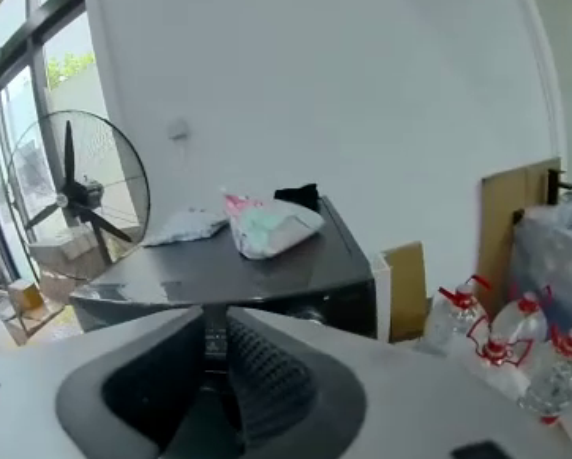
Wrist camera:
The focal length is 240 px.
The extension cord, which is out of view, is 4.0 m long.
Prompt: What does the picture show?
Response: A gripper's view of a room with a dark, flat-topped object holding plastic packages, a large fan by the windows, and clear plastic jugs with red handles on the right.

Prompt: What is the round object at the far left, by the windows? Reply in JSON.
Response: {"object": "fan"}

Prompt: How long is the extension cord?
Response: 4.0 m

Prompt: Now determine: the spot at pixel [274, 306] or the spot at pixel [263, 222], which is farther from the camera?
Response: The spot at pixel [263, 222]

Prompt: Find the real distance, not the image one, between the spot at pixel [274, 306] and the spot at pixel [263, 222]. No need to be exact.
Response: 143 millimeters

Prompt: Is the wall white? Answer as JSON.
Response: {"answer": "yes"}

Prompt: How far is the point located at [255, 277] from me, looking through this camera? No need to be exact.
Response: 376 millimeters

